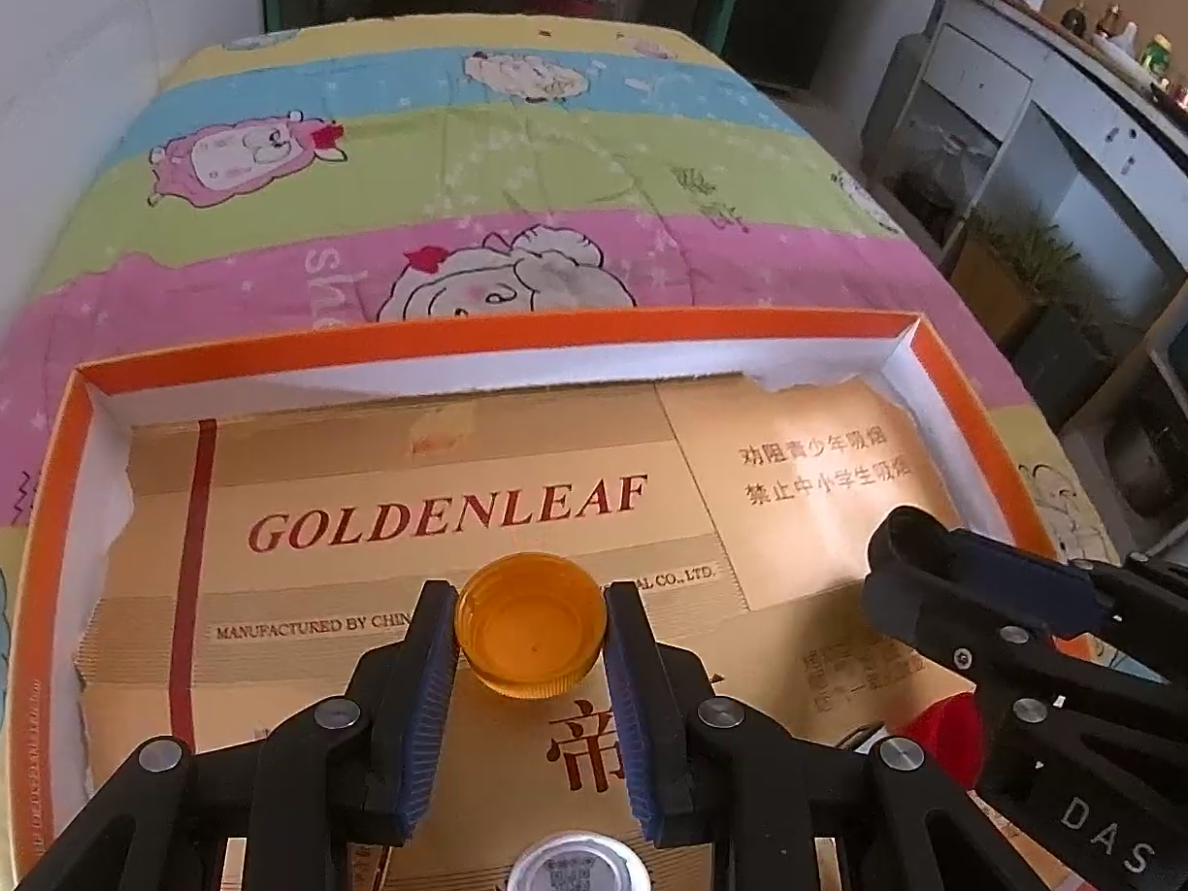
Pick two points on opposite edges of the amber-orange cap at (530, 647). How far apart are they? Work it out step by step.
Physical size: about 3.0 cm
Endpoints: (530, 552), (530, 700)
Apparent size = 700 - 552 = 148 px
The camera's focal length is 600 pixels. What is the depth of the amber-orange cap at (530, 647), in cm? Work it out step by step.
Depth = focal length * physical size / apparent size = 600 * 3.0 / 148 = 12.2 cm
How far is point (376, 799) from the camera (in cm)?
6.2
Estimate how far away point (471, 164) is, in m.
0.278
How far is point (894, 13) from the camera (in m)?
1.400
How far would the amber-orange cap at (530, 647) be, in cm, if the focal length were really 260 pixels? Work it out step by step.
Depth = focal length * physical size / apparent size = 260 * 3.0 / 148 = 5.3 cm
